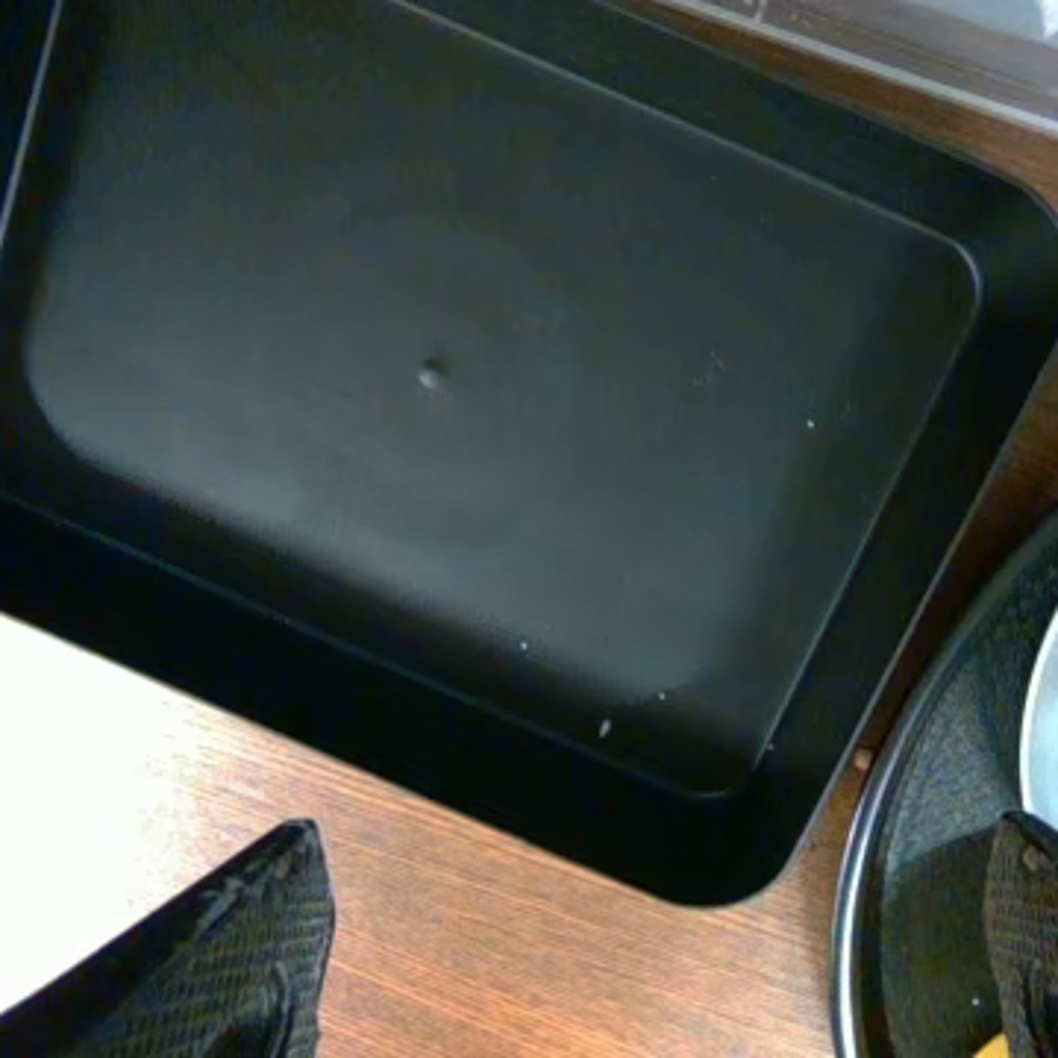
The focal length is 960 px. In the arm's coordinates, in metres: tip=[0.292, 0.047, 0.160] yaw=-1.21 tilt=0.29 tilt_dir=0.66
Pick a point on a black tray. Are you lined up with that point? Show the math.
Black tray: at (424, 362)
Spot straight below the gripper: (718, 548)
Offset right in the image ≈ -0.080 m
Offset up in the image ≈ 0.049 m
Image right, in the arm's axes = (cos(yaw), sin(yaw)) = (cos(-1.21), sin(-1.21)) = (0.353, -0.936)
Image up, in the arm's axes = (-sin(yaw), cos(yaw)) = (0.936, 0.353)
Move = offset right · image right + offset up · image up = -0.080 · (0.353, -0.936) + 0.049 · (0.936, 0.353) = (0.018, 0.092) m
New position = tip + move = (0.292, 0.047) + (0.018, 0.092) = (0.310, 0.139) m
Distance to move = √(0.018² + 0.092²) = 0.094 m
Lined up (within 0.02 m)? 0.094 ≥ 0.02, so no
